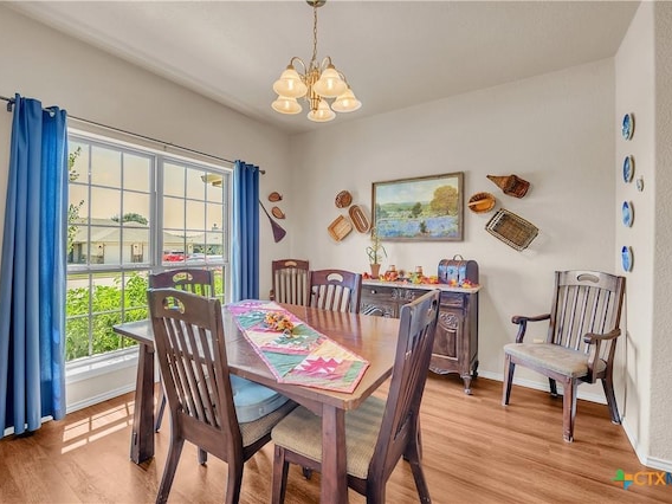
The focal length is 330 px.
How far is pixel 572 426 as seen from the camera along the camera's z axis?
81.9 inches

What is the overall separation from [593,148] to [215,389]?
3.18m

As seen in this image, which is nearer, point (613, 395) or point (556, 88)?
point (613, 395)

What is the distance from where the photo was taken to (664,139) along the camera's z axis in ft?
5.90

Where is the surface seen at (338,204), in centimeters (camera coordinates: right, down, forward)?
(3, -57, 394)

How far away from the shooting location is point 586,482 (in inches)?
68.4

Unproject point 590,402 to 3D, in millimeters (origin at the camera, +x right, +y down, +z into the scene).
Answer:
(2010, 1189, 2630)

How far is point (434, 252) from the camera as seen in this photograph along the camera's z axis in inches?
133

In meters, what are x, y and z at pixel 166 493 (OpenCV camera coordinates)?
(-0.76, 1.08, 1.48)

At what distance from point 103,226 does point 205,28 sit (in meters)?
1.69

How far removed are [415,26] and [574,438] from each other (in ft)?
9.44

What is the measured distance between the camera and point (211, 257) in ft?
11.5

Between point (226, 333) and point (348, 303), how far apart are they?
974mm

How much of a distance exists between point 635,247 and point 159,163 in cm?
369

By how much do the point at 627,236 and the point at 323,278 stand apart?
212 cm

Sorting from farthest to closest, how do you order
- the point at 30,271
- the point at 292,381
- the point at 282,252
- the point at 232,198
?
the point at 282,252 → the point at 232,198 → the point at 30,271 → the point at 292,381

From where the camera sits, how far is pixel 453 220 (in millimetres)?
3255

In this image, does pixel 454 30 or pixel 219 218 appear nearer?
pixel 454 30

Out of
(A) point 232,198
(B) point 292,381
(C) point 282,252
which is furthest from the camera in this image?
(C) point 282,252

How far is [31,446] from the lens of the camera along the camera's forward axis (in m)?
1.99

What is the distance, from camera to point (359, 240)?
151 inches

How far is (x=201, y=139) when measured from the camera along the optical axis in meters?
3.27

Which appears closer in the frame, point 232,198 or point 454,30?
point 454,30
